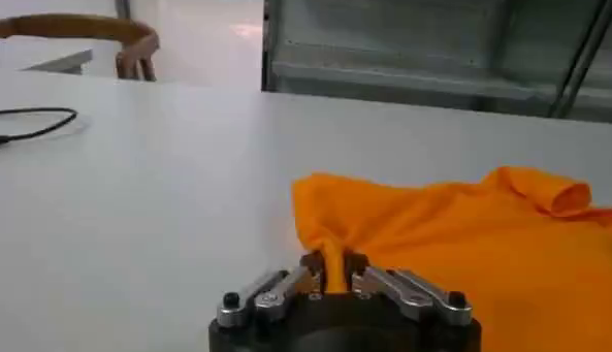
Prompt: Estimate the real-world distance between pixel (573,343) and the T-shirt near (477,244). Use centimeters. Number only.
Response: 7.5

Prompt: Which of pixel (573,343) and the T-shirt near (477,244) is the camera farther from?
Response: T-shirt near (477,244)

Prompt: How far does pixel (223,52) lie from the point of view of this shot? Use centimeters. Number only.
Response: 162.1

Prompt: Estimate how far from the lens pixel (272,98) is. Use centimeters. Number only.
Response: 48.9

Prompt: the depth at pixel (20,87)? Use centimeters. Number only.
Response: 44.3

